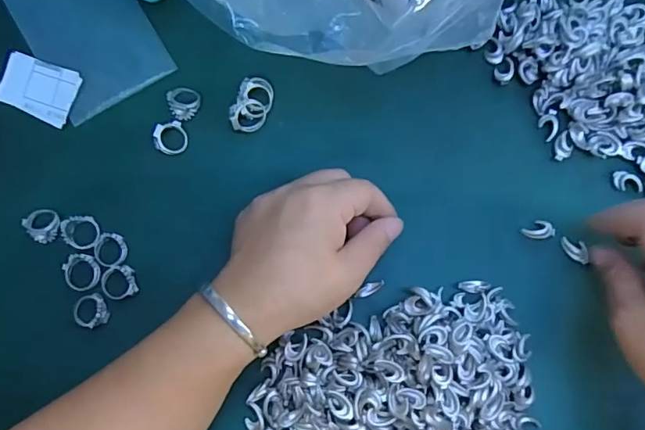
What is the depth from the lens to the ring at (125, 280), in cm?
31.5
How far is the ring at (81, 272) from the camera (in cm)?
31.4
